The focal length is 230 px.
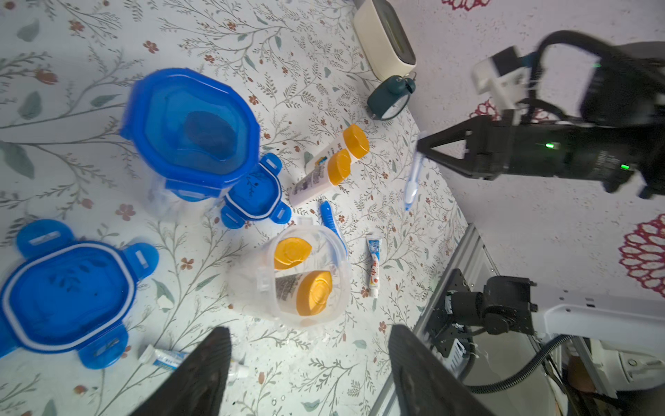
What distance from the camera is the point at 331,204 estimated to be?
398 mm

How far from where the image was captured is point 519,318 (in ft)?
1.291

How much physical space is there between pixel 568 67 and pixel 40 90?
0.857 metres

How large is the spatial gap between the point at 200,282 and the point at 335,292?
15.5 cm

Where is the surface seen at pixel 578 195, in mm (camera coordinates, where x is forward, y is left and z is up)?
(534, -604, 22)

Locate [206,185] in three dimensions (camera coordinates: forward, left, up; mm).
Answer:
(159, 75, 13)

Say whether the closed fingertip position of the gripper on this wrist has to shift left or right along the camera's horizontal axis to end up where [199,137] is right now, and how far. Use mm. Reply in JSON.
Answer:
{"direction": "left", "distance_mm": 84}

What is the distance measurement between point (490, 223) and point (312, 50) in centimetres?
65.3

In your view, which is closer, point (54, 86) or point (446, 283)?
point (54, 86)

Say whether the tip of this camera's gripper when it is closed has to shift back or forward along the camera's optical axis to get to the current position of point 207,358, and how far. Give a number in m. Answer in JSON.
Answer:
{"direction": "back", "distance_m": 0.021}

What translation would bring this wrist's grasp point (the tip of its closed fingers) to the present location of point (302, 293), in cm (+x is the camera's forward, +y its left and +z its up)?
(11.0, 1.3, -2.2)

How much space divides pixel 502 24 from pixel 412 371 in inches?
29.12

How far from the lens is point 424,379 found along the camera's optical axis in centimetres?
6.7

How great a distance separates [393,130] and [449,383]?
587 millimetres

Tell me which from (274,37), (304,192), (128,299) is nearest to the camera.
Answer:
(128,299)

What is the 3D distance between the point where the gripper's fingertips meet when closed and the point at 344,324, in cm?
27.9

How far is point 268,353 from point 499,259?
732 millimetres

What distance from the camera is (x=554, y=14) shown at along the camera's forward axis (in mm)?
476

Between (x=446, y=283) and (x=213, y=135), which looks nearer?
(x=213, y=135)

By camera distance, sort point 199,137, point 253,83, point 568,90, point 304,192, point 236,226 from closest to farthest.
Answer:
point 199,137
point 236,226
point 304,192
point 253,83
point 568,90

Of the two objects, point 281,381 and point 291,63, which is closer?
point 281,381

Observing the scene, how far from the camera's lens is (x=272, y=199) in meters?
0.335

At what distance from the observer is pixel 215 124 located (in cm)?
17.5

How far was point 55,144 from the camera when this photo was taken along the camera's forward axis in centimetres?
22.5

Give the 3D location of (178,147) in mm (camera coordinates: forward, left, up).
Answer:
(155, 92, 37)

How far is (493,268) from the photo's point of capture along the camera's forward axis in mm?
667

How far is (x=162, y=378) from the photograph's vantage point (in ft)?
0.727
